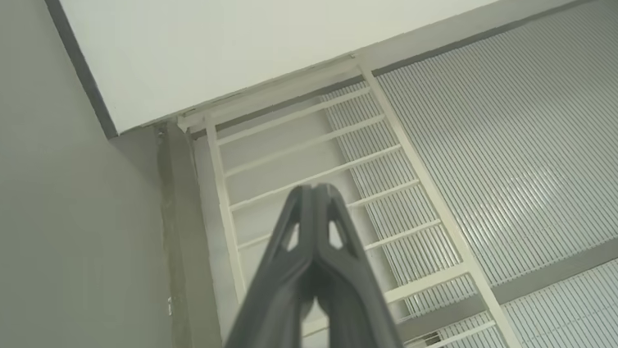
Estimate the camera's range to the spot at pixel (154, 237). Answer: 53.3 in.
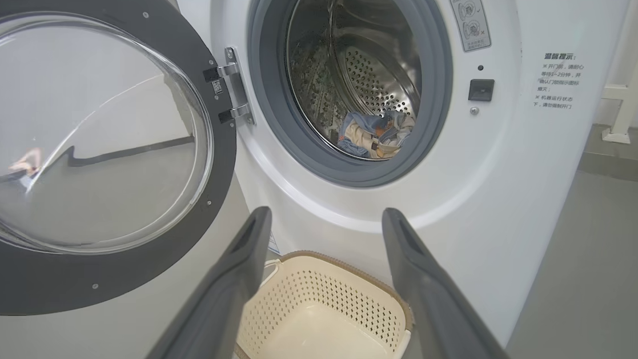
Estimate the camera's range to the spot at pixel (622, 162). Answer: 28.6 in.
